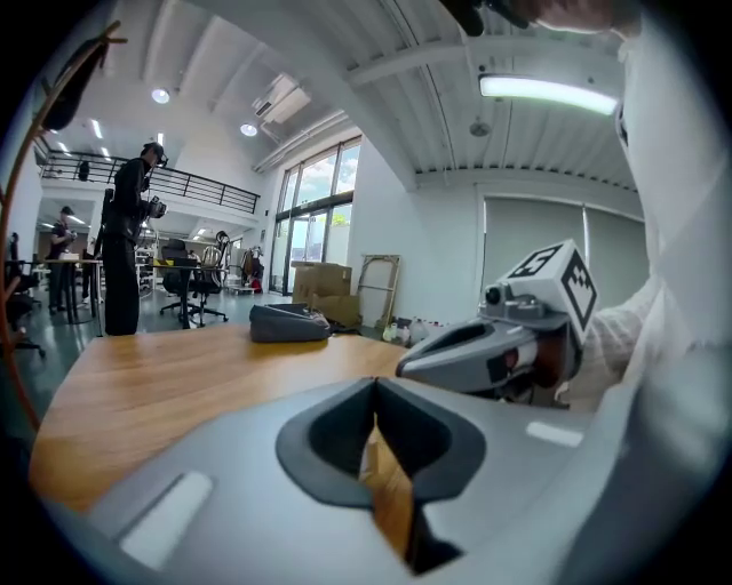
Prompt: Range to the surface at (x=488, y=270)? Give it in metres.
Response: 2.216 m

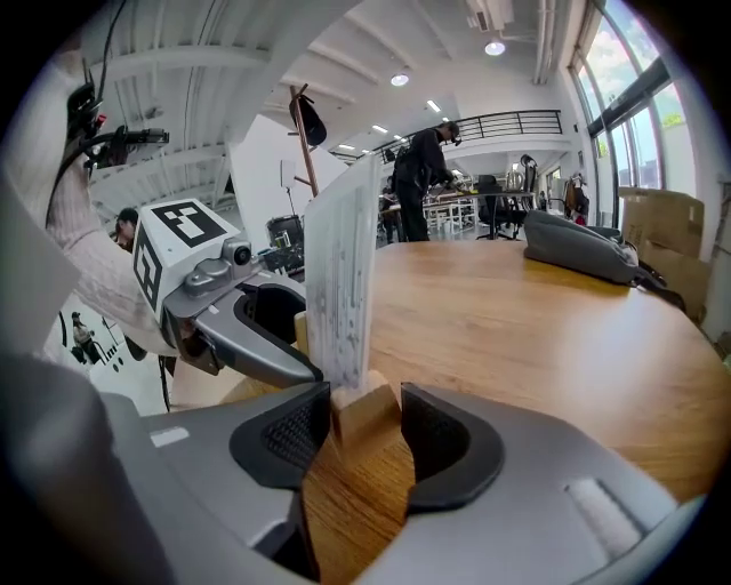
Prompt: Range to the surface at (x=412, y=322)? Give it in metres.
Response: 0.249 m

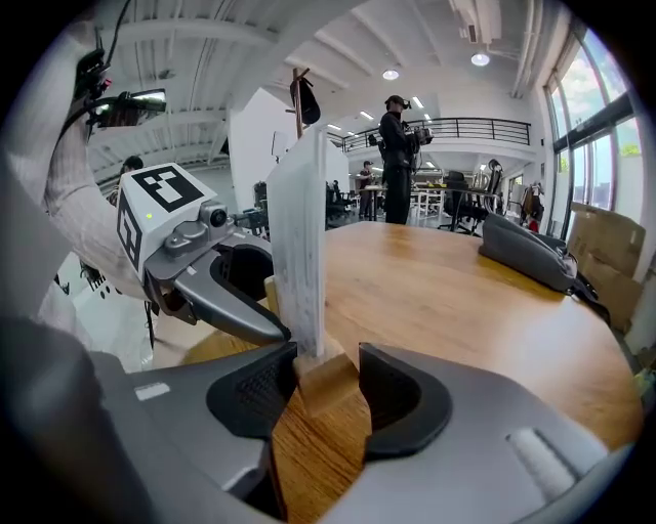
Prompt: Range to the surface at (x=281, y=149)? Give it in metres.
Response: 2.132 m

